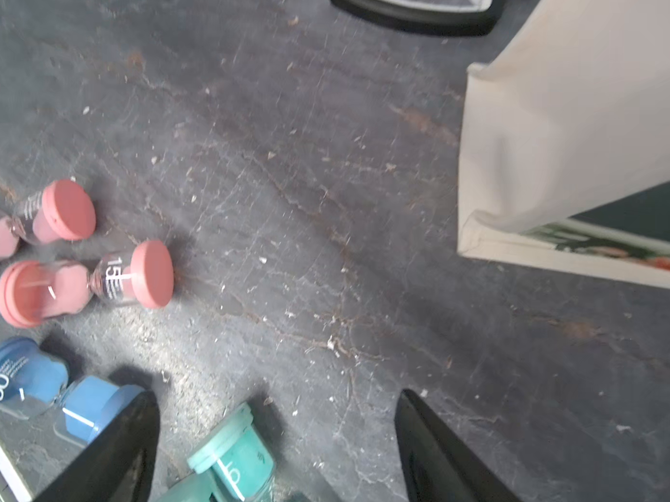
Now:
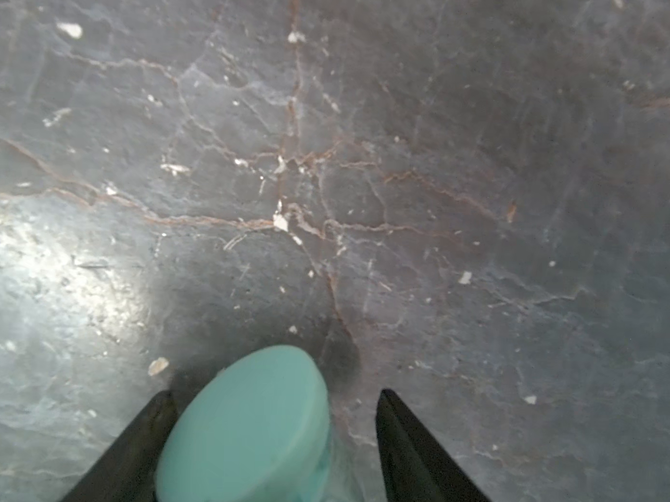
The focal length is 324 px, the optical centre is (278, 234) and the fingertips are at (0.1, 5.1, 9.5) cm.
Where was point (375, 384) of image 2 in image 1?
[371, 443]
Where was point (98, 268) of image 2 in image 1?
[254, 349]
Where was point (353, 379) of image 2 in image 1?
[359, 435]
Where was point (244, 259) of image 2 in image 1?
[313, 358]
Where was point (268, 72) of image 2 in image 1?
[331, 282]
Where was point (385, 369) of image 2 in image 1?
[378, 435]
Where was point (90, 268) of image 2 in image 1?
[250, 349]
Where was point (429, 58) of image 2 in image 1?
[403, 284]
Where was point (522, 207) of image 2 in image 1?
[455, 361]
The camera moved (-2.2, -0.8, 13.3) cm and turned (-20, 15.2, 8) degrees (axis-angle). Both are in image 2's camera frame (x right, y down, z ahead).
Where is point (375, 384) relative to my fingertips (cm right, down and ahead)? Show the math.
In image 1: (371, 443)
Lens distortion: small, but non-square pixels can throw off triangulation
Depth ≈ 10.6 cm
Right of the camera ≈ 3.2 cm
Down from the camera ≈ 4.6 cm
From the fingertips = (right, down, depth) - fingertips = (3.2, 4.6, 10.6) - (0.1, 5.1, 9.5) = (3.1, -0.5, 1.1) cm
Would the fingertips close on that exact spot? maybe
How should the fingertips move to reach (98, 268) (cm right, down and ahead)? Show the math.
In image 1: (254, 349)
Lens distortion: small
Corrected for the turn = (254, 349) rotated by (20, -15.2, -8) degrees = (176, 242)
Shift in x = 176 - 98 = 78 px
Pixels from centre = 176 - 278 = -102 px
Depth = (focal length * move right - pixels from centre * move ahead) / shift = (324 * (-2.2) - (-102) * 13.3) / 78 = (-712.8 - (-1356.6)) / 78 = 643.8 / 78 = 8.3 cm
Right of the camera = (x - centre x) * depth / focal length = (98 - 278) * 8.3 / 324 = -4.6 cm
Down from the camera = (y - centre y) * depth / focal length = (268 - 234) * 8.3 / 324 = 0.9 cm
From the fingertips = (right, down, depth) - fingertips = (-4.6, 0.9, 8.3) - (0.1, 5.1, 9.5) = (-4.7, -4.2, -1.2) cm
Would the fingertips close on that exact spot? no
